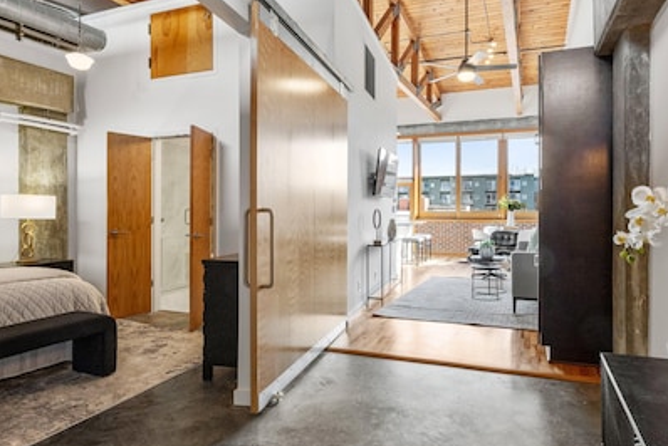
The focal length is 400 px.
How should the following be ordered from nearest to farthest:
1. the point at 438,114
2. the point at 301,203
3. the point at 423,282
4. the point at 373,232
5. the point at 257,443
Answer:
the point at 257,443, the point at 301,203, the point at 373,232, the point at 423,282, the point at 438,114

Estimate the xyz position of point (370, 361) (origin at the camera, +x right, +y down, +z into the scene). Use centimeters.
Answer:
(33, 113, 331)

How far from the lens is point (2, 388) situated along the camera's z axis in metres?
3.12

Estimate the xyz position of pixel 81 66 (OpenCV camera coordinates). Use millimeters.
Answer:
(-2492, -1602, 4416)

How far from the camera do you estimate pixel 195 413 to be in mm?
2611

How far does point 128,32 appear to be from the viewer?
5.32 metres

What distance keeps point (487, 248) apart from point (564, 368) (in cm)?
249

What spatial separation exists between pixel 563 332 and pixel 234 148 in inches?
150

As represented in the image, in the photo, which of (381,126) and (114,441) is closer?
(114,441)

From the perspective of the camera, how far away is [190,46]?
15.9 feet

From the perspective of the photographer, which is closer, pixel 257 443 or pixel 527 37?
pixel 257 443

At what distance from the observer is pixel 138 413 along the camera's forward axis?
8.66ft

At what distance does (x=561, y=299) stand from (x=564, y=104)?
1.49 metres

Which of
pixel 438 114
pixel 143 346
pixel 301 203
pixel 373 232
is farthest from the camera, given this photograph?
pixel 438 114

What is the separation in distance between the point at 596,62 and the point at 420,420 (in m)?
2.79

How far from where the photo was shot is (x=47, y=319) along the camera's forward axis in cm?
317

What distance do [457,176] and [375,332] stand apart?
670 cm

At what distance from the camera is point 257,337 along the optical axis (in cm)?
250

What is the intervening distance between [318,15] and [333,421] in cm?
361

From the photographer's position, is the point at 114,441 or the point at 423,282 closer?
the point at 114,441

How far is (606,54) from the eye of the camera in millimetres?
2671

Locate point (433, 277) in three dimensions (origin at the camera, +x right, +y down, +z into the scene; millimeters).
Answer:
(1808, 943, 6869)

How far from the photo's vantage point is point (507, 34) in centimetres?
515
